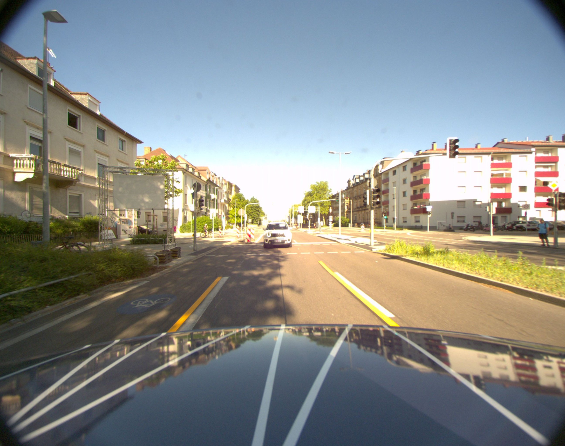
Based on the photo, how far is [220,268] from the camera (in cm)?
779

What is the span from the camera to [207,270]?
7.43 metres

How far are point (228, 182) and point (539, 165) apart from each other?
7452 centimetres

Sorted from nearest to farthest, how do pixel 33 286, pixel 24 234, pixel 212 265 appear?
pixel 33 286 → pixel 212 265 → pixel 24 234

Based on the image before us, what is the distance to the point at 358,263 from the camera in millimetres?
7991

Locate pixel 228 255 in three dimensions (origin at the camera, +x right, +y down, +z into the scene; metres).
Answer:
(-2.89, 1.63, 10.51)

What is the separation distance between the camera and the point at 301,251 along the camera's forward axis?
37.8 feet

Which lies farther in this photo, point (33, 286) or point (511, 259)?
point (511, 259)

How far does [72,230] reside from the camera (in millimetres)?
14545

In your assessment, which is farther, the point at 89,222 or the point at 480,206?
the point at 480,206

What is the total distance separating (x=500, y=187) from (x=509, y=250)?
124 feet

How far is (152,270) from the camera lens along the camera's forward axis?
733cm

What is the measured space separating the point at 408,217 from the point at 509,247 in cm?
2900

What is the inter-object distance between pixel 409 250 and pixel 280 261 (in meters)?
5.48

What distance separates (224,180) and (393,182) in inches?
1914

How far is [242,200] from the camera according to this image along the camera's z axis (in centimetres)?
7006

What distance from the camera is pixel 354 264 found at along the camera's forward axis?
776 centimetres

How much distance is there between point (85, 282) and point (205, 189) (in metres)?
45.2

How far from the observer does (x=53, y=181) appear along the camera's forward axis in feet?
48.5

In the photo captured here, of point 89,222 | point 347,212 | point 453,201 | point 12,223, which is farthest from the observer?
point 347,212

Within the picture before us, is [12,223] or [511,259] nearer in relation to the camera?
[511,259]

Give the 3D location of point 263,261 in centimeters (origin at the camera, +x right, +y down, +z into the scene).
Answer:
(-88, 161, 878)

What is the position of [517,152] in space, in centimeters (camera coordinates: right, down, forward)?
(4205, -1309, 3567)
